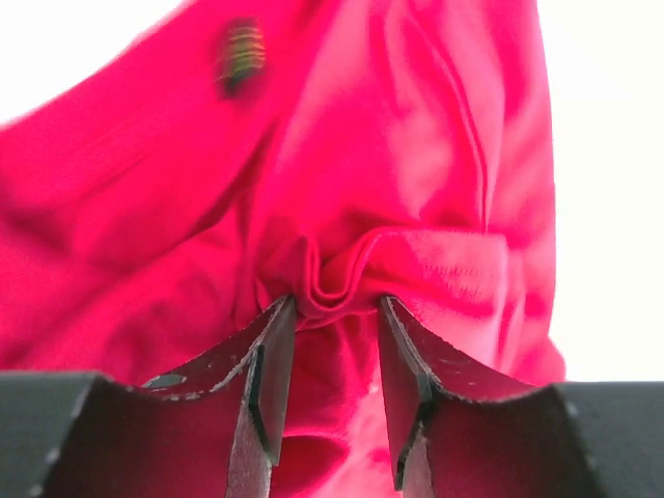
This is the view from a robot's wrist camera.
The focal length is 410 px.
From where the picture was taken, the red shirt @ (415,156) is about 155 millimeters away.
From the viewpoint of this photo, point (270,157) is 135 millimeters away.
Straight-line distance, point (223,182) to point (625,309): 311 millimeters.
